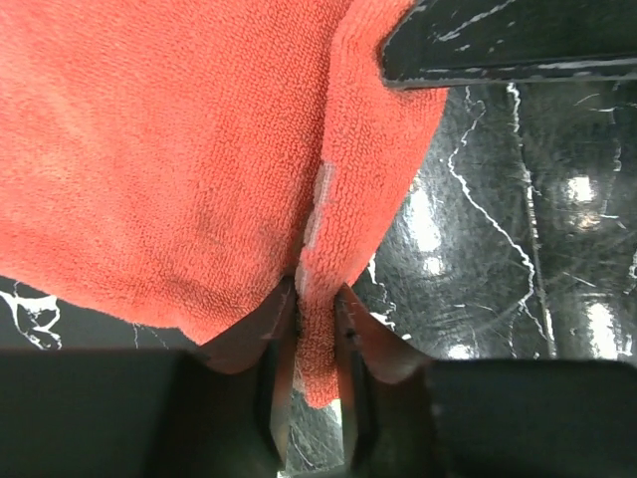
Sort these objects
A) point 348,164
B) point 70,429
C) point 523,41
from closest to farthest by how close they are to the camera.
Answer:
point 70,429, point 523,41, point 348,164

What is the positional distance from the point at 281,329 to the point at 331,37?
8.9cm

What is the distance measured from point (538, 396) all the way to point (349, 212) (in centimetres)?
9.1

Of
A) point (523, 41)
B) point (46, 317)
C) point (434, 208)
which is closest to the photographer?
point (523, 41)

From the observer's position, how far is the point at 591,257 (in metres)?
0.15

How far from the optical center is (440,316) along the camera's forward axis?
0.531 ft

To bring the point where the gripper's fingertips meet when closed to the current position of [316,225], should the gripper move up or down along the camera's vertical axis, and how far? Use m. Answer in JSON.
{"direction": "up", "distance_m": 0.025}

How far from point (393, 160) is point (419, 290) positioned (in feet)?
0.20

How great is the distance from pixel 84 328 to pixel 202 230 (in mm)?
82

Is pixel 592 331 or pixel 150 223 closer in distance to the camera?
pixel 150 223

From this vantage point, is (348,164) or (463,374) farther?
(348,164)

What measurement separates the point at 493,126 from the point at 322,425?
150mm

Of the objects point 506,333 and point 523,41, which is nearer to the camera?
point 523,41

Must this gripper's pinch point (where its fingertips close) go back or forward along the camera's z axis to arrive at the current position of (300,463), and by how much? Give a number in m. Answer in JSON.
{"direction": "forward", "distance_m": 0.045}

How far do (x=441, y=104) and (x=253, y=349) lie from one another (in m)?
0.10

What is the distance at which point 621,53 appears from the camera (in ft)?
0.27

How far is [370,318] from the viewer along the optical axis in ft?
0.34

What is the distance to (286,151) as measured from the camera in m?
0.13

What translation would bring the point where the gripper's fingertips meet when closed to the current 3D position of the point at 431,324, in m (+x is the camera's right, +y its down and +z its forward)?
(0.049, 0.015, 0.014)

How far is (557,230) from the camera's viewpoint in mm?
148

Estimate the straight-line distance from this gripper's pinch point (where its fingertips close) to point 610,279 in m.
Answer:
0.12

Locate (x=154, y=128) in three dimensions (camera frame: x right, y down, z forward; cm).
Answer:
(-5.4, -3.7, 12.7)

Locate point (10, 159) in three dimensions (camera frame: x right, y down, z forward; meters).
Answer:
(-0.105, -0.028, 0.130)

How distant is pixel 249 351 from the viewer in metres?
0.08

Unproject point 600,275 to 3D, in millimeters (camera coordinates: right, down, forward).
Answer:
(112, 13, 154)

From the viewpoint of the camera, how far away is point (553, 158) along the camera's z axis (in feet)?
0.45

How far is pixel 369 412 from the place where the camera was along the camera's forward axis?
0.174 feet
